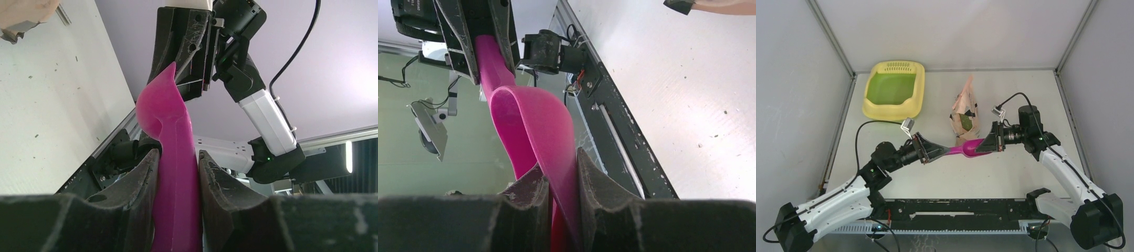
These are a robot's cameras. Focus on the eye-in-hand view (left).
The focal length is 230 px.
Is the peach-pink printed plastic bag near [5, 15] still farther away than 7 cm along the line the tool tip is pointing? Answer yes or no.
Yes
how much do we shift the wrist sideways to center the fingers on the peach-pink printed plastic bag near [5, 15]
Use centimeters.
I'd say 13.7 cm left.
